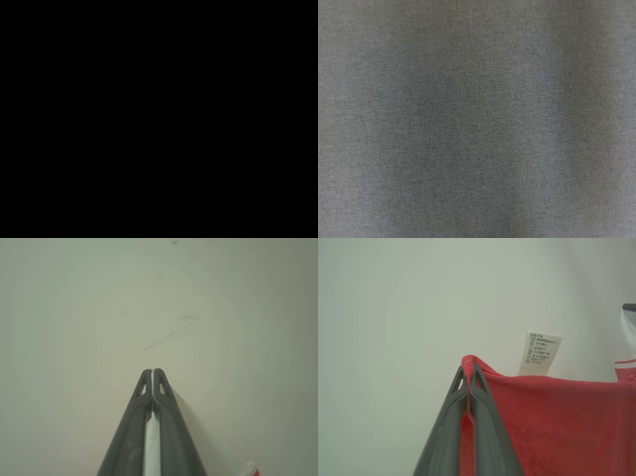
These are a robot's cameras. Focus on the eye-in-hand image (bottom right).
What's the depth to the spot at pixel (348, 467)?
[A] 214 mm [B] 100 mm

A

Checking: how far is the spot at pixel (382, 464) from my camera right now?
[A] 234 mm [B] 135 mm

A

How far into the scene is the spot at pixel (356, 458), counting from the camera?
[A] 981 mm [B] 220 mm [C] 2071 mm [D] 465 mm

B

What depth would a depth sensor at the camera report for the spot at pixel (364, 459)?
[A] 353 mm [B] 224 mm [C] 142 mm

B

